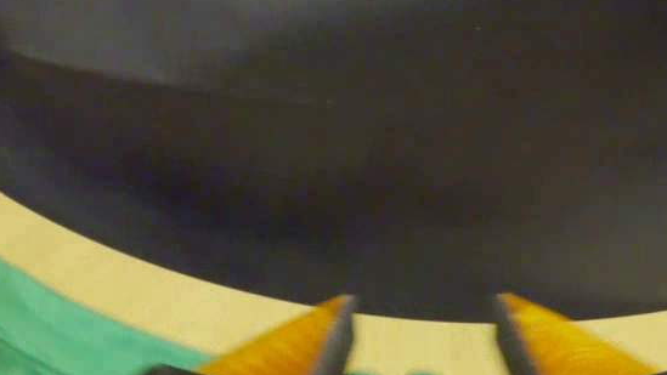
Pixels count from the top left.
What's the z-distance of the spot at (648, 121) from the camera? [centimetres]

That's 19.8 cm.

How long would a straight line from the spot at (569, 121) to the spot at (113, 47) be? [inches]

Somewhere around 14.5 in.

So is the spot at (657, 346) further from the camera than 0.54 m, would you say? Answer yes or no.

No.

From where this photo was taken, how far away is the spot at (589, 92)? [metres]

Approximately 0.201 m.

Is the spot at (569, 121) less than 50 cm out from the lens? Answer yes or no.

Yes.

